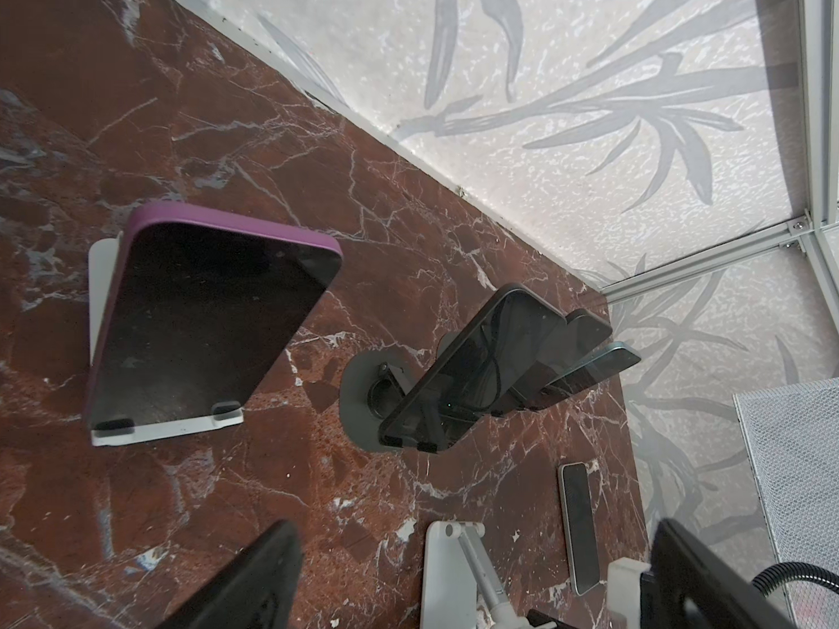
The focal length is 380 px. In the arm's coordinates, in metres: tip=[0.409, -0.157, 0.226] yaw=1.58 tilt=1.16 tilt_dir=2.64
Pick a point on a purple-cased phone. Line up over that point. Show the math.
Purple-cased phone: at (201, 323)
Going straight down, the gripper lands at: (196, 536)
Error right in the image: about -0.049 m
Error up in the image: about 0.074 m
Image right, in the arm's axes = (cos(yaw), sin(yaw)) = (cos(1.58), sin(1.58)) = (-0.009, 1.000)
Image up, in the arm's axes = (-sin(yaw), cos(yaw)) = (-1.000, -0.009)
Move = error right * image right + error up * image up = -0.049 * (-0.009, 1.000) + 0.074 * (-1.000, -0.009) = (-0.074, -0.050) m
Target = tip + move = (0.409, -0.157) + (-0.074, -0.050) = (0.335, -0.207) m
Distance to move = sqrt((-0.074)^2 + (-0.050)^2) = 0.089 m
Lined up before the move (within 0.02 m)? 0.089 >= 0.02, so no
